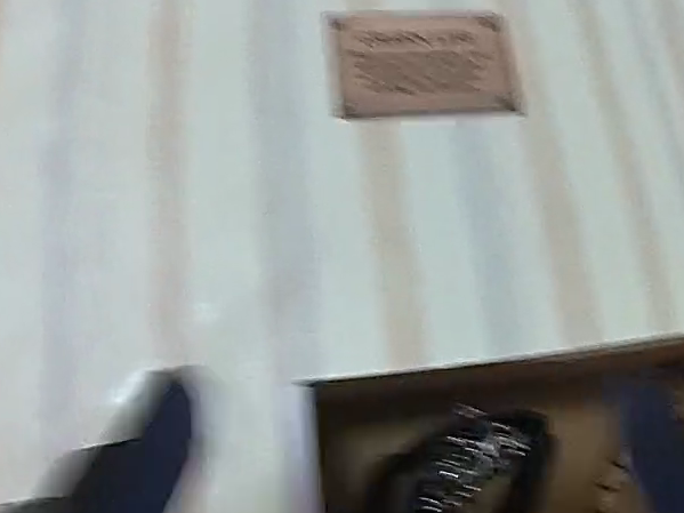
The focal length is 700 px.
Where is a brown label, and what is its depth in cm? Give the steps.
Pixel: (397, 62)
Edges: (336, 66), (510, 59)
Size in the image = sqrt((510 - 336)^2 + (66 - 59)^2) = 174 px
Physical size ≈ 7.3 cm
Distance from the camera = focal length * physical size / size in the image = 700 * 7.3 / 174 = 29.4 cm
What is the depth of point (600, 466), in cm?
22.9
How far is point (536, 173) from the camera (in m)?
0.271
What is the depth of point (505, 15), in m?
0.297
